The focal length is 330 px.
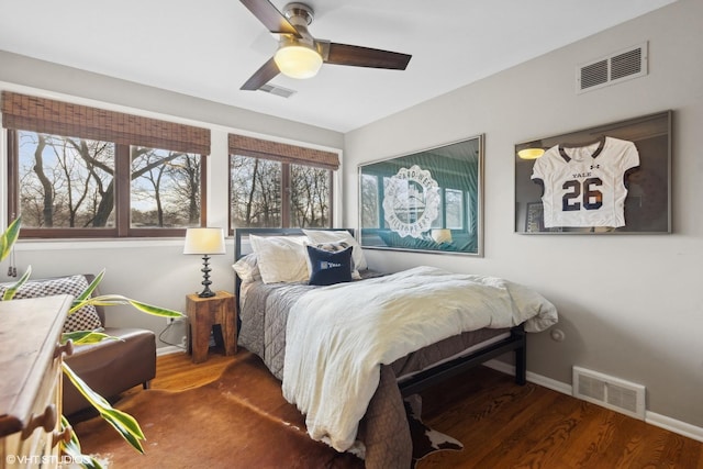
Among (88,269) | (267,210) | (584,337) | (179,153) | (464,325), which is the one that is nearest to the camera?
(464,325)

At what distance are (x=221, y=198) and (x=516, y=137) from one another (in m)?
2.77

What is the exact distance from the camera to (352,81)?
2.92m

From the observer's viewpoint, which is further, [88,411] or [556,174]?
[556,174]

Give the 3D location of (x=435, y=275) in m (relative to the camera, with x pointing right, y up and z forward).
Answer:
(0.65, -0.31, 2.55)

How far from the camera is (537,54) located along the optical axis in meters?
2.46

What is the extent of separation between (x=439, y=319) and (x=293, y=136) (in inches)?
116

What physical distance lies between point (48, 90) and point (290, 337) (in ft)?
8.64

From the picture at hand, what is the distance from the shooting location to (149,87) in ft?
9.70

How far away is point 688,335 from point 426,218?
1.98m

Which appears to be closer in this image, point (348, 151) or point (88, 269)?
point (88, 269)

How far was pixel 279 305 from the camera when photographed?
2367 millimetres

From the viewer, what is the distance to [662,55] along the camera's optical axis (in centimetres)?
194

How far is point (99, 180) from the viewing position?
2807 millimetres

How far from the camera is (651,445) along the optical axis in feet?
5.79

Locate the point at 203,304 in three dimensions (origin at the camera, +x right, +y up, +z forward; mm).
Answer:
(-1249, -594, 2797)

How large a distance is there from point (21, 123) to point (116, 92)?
2.27ft

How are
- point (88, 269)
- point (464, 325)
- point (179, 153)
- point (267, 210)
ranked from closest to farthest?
point (464, 325) < point (88, 269) < point (179, 153) < point (267, 210)

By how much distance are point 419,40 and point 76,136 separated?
272 cm

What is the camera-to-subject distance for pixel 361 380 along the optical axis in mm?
1396

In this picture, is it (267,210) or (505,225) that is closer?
(505,225)

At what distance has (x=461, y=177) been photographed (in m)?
2.97

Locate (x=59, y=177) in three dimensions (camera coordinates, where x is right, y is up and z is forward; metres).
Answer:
(-2.34, 0.46, 2.66)
